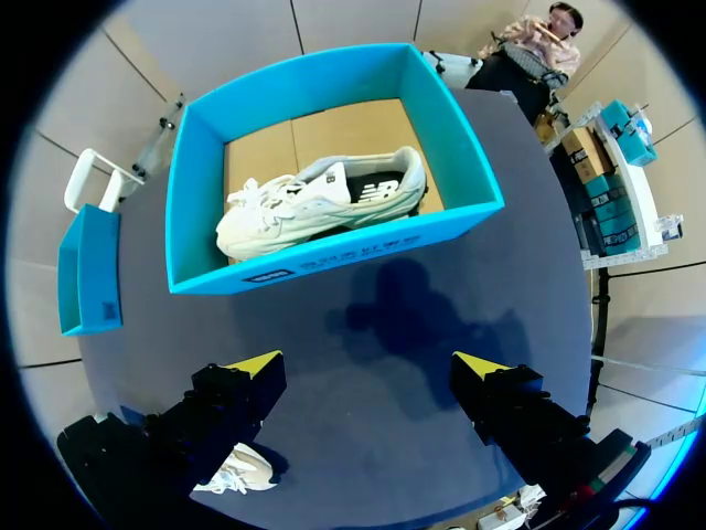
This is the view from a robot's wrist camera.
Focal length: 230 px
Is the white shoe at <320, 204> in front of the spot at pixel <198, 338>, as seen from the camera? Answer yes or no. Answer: yes
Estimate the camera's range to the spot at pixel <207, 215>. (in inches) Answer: Somewhere near 11.2 in.
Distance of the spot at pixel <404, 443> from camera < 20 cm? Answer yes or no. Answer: no
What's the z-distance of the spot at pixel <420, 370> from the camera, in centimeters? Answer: The depth is 32.1 cm.
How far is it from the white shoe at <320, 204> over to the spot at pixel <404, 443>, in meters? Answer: I'd say 0.380 m.
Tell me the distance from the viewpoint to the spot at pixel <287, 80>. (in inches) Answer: About 9.9 in.
